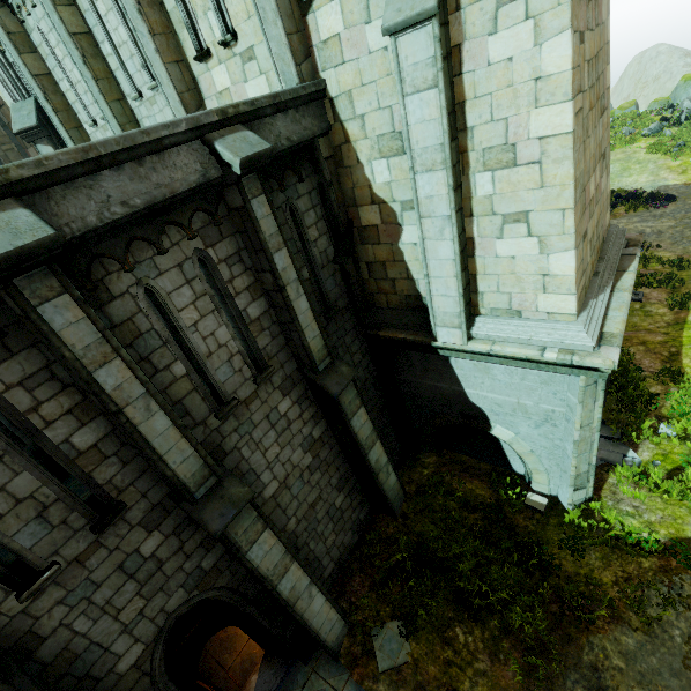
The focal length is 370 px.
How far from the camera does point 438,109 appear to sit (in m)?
5.71

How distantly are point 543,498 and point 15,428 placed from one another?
11513 millimetres

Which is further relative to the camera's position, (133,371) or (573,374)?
(573,374)

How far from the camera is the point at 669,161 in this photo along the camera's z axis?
25.1m

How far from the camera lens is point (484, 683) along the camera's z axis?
7.12m

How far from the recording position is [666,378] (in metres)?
11.3

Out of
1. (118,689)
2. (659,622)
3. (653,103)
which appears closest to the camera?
(118,689)

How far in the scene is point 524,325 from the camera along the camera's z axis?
23.2ft

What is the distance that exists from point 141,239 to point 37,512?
3.73 metres

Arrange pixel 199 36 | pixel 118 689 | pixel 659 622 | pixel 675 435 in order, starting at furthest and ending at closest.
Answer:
pixel 675 435 > pixel 199 36 > pixel 659 622 > pixel 118 689

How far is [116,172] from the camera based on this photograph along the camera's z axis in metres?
4.69

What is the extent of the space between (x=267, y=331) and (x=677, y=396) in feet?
38.8

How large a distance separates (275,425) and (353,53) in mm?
6944

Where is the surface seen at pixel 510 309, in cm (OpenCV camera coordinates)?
(324, -71, 723)

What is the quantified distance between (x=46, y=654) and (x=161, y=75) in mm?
10879

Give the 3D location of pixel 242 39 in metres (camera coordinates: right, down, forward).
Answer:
(-2.07, -6.13, 7.59)

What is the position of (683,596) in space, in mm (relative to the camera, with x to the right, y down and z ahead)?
(6742, 5021, 7168)

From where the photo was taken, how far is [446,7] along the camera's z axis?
537 cm

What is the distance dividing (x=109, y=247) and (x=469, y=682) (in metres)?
9.99

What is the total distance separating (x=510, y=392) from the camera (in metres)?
8.20

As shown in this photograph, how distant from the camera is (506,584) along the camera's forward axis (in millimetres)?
7965

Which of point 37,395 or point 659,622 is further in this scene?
point 659,622

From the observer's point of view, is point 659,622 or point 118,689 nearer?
point 118,689
